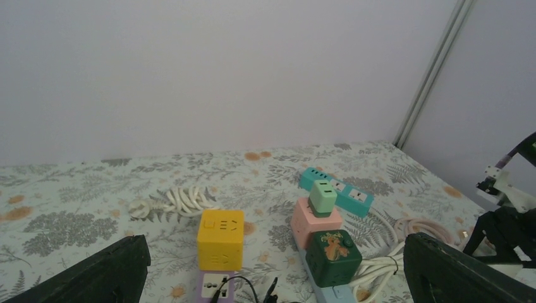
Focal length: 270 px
With the camera looking straight north, which compass direction, west or east, leads from the yellow cube seen at [220, 233] toward the dark green block seen at [334, 258]? Format: JSON
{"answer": "east"}
Tap the yellow cube seen at [220, 233] on its left side, camera view. Does the yellow cube seen at [220, 233] end up farther or closer, relative to the dark green block seen at [334, 258]? Format: JSON
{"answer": "closer"}
